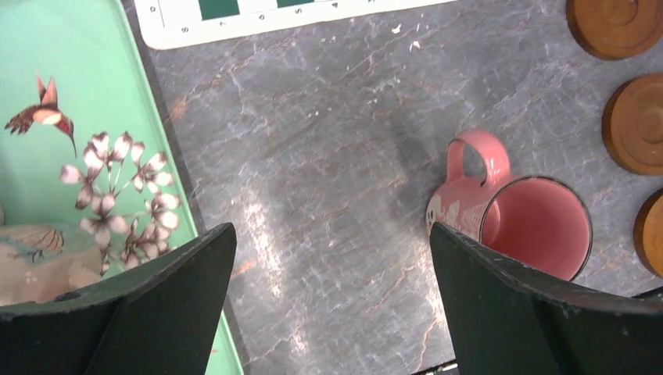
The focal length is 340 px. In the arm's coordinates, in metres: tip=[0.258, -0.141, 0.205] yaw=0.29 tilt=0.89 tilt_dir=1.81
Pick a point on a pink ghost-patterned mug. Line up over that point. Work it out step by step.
Pink ghost-patterned mug: pixel (521, 214)
Spot straight below the gripper: (320, 209)
Offset right in the picture: about 0.181 m
Offset up in the picture: about -0.003 m
Picture right, in the arm's axes = (cos(yaw), sin(yaw)) = (cos(0.29), sin(0.29)) = (0.958, 0.286)
Picture up, in the arm's axes = (-sin(yaw), cos(yaw)) = (-0.286, 0.958)
Move = offset right * picture right + offset up * picture up = 0.181 * (0.958, 0.286) + (-0.003) * (-0.286, 0.958) = (0.174, 0.049) m
Goal = tip + move = (0.258, -0.141) + (0.174, 0.049) = (0.432, -0.092) m
Distance to move = sqrt(0.174^2 + 0.049^2) = 0.181 m
Lined up to begin with (within 0.02 m)? 0.181 >= 0.02, so no
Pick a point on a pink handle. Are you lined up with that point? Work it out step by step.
Pink handle: pixel (479, 140)
Spot straight below the gripper: (320, 209)
Offset right in the picture: about 0.114 m
Offset up in the picture: about 0.056 m
Picture right, in the arm's axes = (cos(yaw), sin(yaw)) = (cos(0.29), sin(0.29)) = (0.958, 0.286)
Picture up, in the arm's axes = (-sin(yaw), cos(yaw)) = (-0.286, 0.958)
Move = offset right * picture right + offset up * picture up = 0.114 * (0.958, 0.286) + 0.056 * (-0.286, 0.958) = (0.093, 0.086) m
Goal = tip + move = (0.258, -0.141) + (0.093, 0.086) = (0.351, -0.055) m
Distance to move = sqrt(0.093^2 + 0.086^2) = 0.127 m
Lined up (within 0.02 m)? 0.127 >= 0.02, so no
